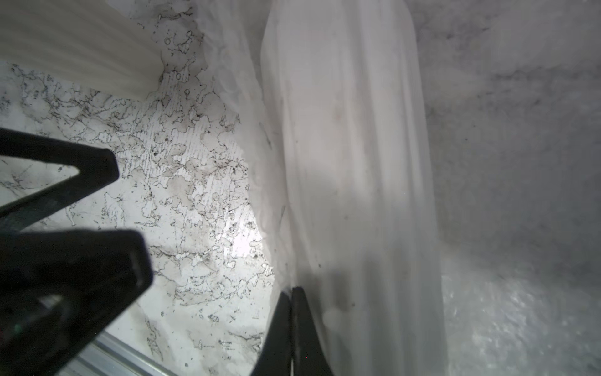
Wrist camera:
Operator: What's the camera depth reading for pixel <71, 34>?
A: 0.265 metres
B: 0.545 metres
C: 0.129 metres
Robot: C
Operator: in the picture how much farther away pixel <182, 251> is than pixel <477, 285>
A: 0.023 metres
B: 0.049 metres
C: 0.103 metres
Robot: B
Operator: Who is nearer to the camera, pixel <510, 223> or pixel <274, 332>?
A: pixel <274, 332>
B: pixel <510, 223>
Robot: A
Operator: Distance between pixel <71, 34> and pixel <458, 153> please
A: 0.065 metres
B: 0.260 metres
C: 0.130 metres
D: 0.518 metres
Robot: B
